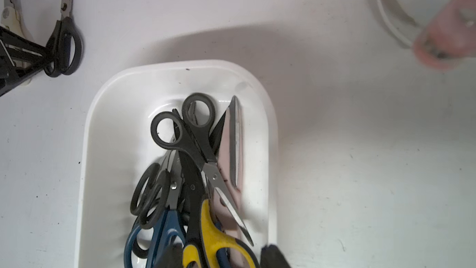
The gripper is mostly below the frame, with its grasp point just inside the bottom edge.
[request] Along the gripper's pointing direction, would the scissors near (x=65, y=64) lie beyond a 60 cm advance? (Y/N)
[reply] N
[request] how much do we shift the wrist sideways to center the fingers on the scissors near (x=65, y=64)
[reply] Left 0.198 m
